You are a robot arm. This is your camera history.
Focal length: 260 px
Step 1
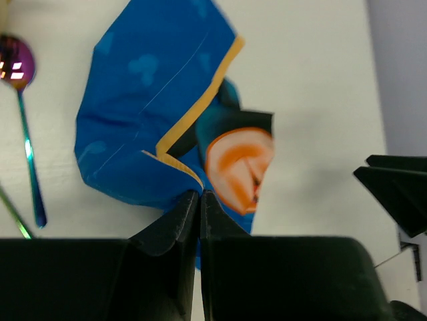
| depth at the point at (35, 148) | 29.0 cm |
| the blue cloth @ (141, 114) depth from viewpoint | 34.5 cm |
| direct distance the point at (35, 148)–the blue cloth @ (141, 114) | 12.8 cm |
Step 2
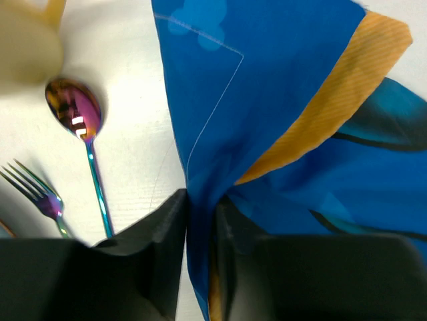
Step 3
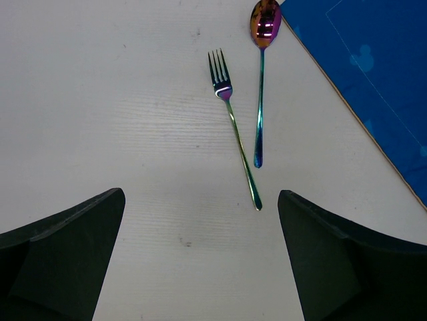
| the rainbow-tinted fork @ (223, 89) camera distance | 33.4 cm |
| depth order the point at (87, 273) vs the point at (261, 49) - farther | The point at (261, 49) |
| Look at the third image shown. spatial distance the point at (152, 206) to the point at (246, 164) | 13.3 cm |
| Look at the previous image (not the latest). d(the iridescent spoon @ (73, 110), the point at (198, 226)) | 14.0 cm |
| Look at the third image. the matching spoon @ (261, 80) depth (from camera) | 33.7 cm |
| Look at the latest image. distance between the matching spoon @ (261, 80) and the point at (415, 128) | 21.7 cm |
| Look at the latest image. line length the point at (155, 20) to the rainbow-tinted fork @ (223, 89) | 12.2 cm |
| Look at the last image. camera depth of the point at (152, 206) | 34.0 cm |
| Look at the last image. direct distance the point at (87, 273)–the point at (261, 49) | 32.1 cm |
